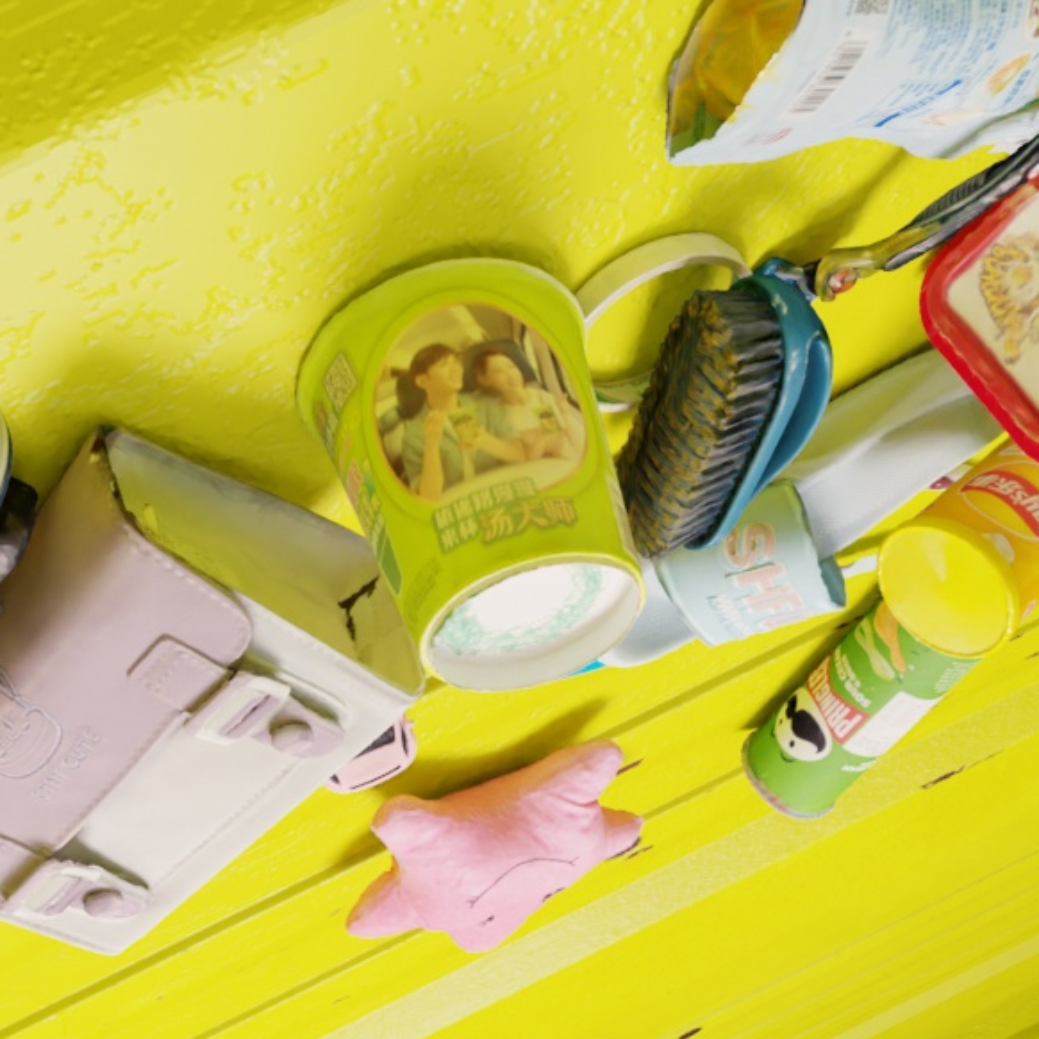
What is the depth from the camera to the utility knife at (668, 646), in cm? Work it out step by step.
Edges: (575, 672), (872, 569)
Actual span across the view ≈ 17.0 cm
Span in pixels = sqrt((872 - 575)^2 + (672 - 569)^2) = 314 px
Focal length ≈ 1640 px
Depth = focal length * actual span / span in pixels = 1640 * 17.0 / 314 = 88.8 cm
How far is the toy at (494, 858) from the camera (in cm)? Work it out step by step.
Edges: (353, 907), (644, 823)
Actual span across the view ≈ 18.0 cm
Span in pixels = sqrt((644 - 353)^2 + (907 - 823)^2) = 303 px
Depth = focal length * actual span / span in pixels = 1640 * 18.0 / 303 = 97.4 cm
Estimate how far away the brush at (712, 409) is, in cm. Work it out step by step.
Edges: (794, 265), (648, 556)
Actual span across the view ≈ 13.1 cm
Span in pixels = sqrt((794 - 648)^2 + (556 - 265)^2) = 326 px
Depth = focal length * actual span / span in pixels = 1640 * 13.1 / 326 = 65.9 cm
